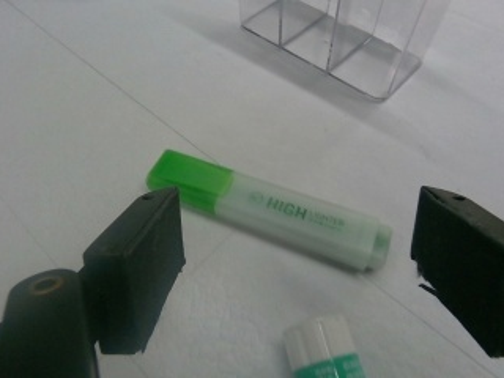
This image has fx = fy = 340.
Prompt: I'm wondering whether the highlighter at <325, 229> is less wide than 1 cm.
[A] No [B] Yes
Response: [A] No

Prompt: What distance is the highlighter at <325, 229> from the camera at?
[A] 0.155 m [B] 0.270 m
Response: [A] 0.155 m

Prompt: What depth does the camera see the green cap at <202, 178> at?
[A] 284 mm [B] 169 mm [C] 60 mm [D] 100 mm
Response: [B] 169 mm

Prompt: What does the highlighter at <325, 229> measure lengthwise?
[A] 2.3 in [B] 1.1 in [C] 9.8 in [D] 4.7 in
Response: [D] 4.7 in

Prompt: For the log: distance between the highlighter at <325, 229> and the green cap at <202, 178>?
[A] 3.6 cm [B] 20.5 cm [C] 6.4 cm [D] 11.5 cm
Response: [C] 6.4 cm

